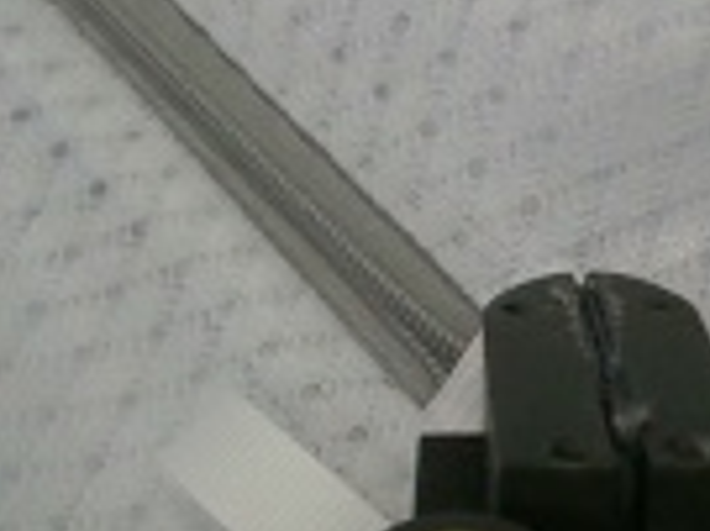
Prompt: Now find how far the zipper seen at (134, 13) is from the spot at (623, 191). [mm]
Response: 71 mm.

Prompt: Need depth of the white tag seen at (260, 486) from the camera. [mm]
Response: 100 mm.

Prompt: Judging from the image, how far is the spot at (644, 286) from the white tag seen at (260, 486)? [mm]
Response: 37 mm.

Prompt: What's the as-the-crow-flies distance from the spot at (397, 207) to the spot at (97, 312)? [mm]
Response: 32 mm.

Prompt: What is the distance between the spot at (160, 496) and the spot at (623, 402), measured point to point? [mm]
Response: 48 mm.

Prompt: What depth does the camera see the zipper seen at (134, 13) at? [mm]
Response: 149 mm.

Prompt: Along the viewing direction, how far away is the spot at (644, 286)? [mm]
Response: 92 mm.

